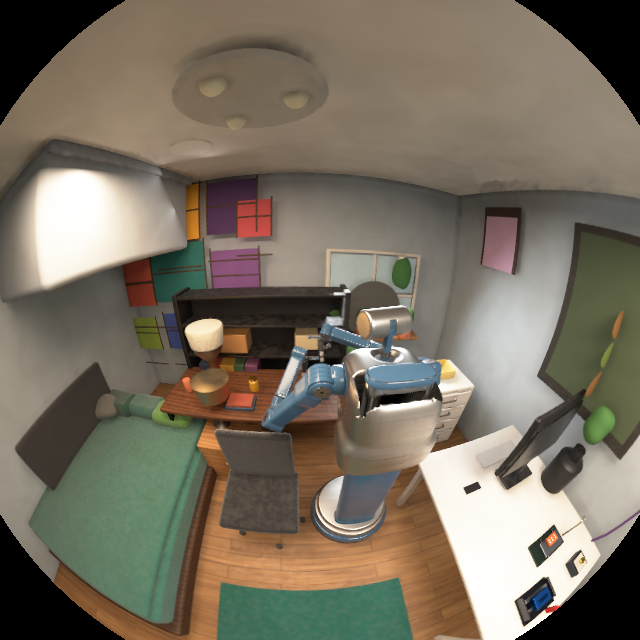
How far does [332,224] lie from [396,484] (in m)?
2.682

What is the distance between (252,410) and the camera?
5.290 feet

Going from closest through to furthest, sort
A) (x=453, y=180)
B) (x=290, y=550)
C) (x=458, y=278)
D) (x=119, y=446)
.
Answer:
1. (x=290, y=550)
2. (x=119, y=446)
3. (x=453, y=180)
4. (x=458, y=278)

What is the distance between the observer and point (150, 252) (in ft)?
4.398

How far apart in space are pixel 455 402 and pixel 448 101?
2.248 meters

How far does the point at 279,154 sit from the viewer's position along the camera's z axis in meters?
1.420

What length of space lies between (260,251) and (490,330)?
2562 millimetres

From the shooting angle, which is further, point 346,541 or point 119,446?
point 119,446

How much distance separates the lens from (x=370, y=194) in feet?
6.932

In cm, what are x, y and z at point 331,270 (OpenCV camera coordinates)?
(11.8, -50.8, 227.7)

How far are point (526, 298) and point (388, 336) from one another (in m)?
1.639

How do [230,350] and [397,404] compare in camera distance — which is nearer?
[397,404]

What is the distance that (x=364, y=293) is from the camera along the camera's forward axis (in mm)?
2305

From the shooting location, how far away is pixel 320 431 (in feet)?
7.644

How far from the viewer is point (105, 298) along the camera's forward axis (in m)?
1.745

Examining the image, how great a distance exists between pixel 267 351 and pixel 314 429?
3.461 feet

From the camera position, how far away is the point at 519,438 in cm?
115.2

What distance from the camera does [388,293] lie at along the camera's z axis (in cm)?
232.2

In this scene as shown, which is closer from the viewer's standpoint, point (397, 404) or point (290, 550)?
point (397, 404)

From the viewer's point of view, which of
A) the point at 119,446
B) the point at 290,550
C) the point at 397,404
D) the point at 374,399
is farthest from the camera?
the point at 119,446

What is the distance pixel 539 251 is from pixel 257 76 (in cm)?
214.4

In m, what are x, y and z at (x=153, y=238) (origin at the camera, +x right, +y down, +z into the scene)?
(-1.302, -0.638, 1.349)

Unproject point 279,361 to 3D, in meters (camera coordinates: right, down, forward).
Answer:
(-0.447, 0.458, 2.434)
